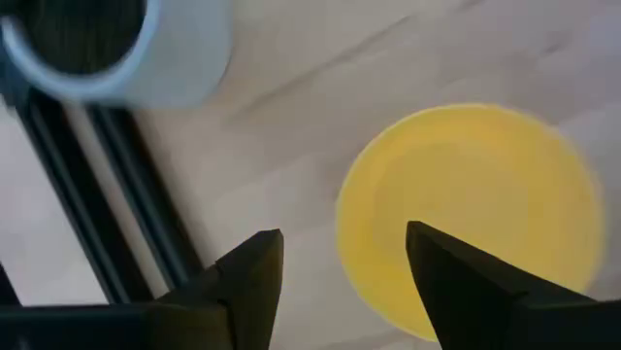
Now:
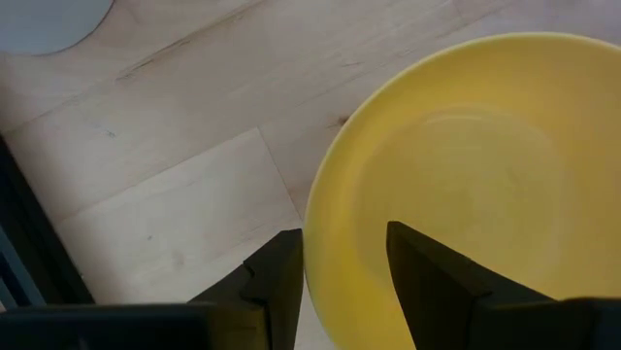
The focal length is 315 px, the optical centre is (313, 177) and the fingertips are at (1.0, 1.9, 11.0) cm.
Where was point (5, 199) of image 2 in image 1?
[153, 195]
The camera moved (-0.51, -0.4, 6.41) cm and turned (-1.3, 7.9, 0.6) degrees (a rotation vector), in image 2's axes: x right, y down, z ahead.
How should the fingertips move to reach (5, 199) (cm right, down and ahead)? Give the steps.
Match in image 1: (153, 195)
Lens distortion: small
With the camera's turn undone = (153, 195) rotated by (1.3, -7.9, -0.6) degrees = (94, 191)
Disparity in x = 94 - 5 = 89 px
Pixels from centre = 94 - 313 = -219 px
Depth = (focal length * move right - pixels from centre * move ahead) / disparity = (315 * (-0.51) - (-219) * 6.41) / 89 = (-160.65 - (-1403.79)) / 89 = 1243.14 / 89 = 14.0 cm
Right of the camera = (x - centre x) * depth / focal length = (5 - 313) * 14.0 / 315 = -13.7 cm
Down from the camera = (y - centre y) * depth / focal length = (199 - 177) * 14.0 / 315 = 1.0 cm
Offset = (right, down, depth) - fingertips = (-13.7, 1.0, 14.0) - (1.0, 1.9, 11.0) = (-14.7, -0.9, 3.0) cm
Between the fingers? no
